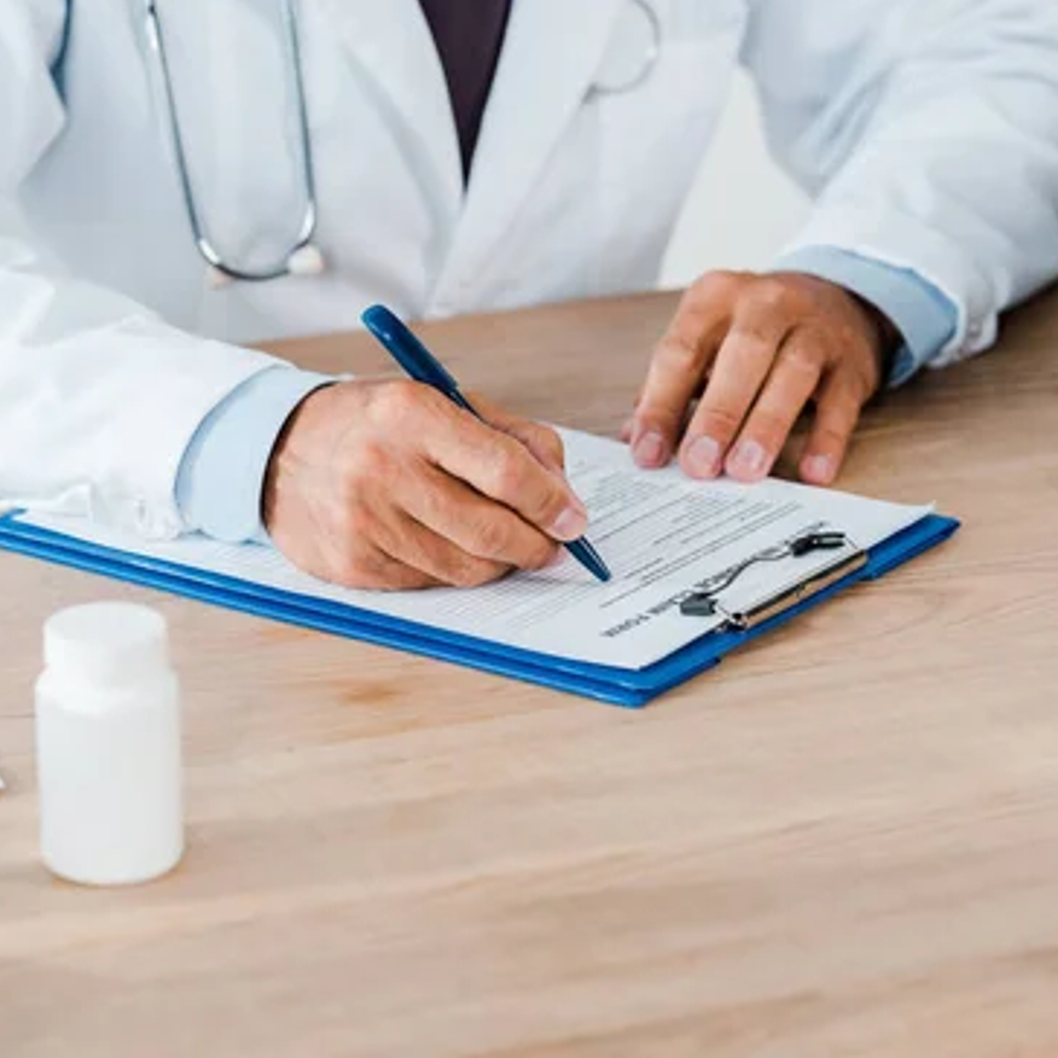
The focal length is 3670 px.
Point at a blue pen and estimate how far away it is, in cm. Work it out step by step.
Pixel: (451, 393)
Edge pixels: (370, 309), (608, 579)
Span in pixels = sqrt((608 - 370)^2 + (579 - 309)^2) = 360 px
Real span ≈ 14.1 cm
Depth = focal length * real span / span in pixels = 3670 * 14.1 / 360 = 143.7 cm
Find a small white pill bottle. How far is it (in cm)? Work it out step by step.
Pixel: (108, 745)
Edge pixels: (106, 603), (114, 882)
Span in pixels = sqrt((114 - 106)^2 + (882 - 603)^2) = 279 px
Real span ≈ 8.9 cm
Depth = focal length * real span / span in pixels = 3670 * 8.9 / 279 = 117.1 cm
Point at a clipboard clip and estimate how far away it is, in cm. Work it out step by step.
Pixel: (783, 594)
Edge pixels: (687, 614), (858, 547)
Span in pixels = sqrt((858 - 687)^2 + (614 - 547)^2) = 184 px
Real span ≈ 6.8 cm
Depth = focal length * real span / span in pixels = 3670 * 6.8 / 184 = 135.6 cm
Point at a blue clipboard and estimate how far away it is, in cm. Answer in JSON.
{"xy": [446, 643], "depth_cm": 134.3}
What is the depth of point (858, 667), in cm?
132.5
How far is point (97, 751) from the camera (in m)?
1.168
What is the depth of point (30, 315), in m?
1.536
